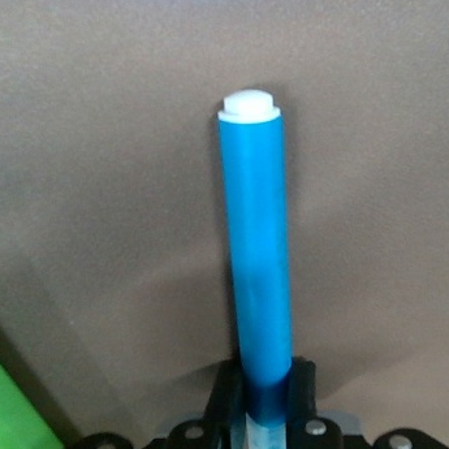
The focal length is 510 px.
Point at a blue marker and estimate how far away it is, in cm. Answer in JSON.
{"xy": [249, 120], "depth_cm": 11.2}
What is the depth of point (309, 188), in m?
0.136
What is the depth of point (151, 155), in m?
0.128
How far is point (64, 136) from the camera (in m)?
0.124
